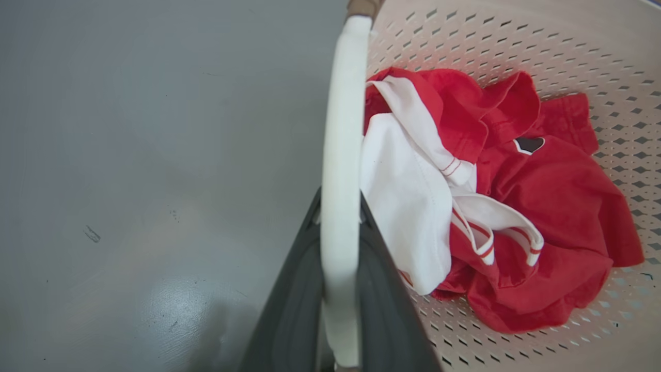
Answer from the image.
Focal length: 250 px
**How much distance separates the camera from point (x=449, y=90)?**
about 18.1 cm

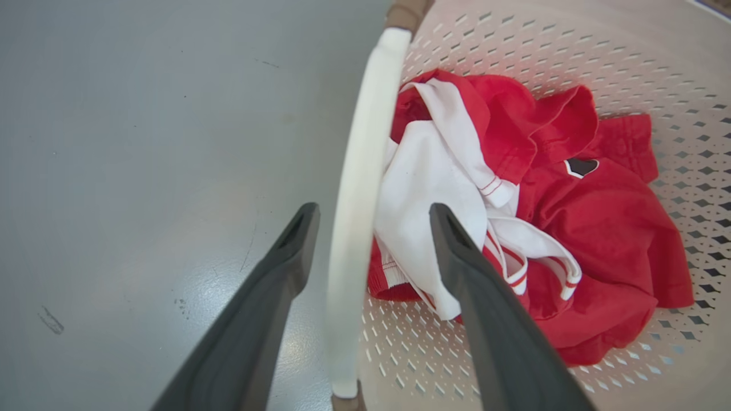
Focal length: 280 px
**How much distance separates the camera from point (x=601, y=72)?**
about 16.8 cm

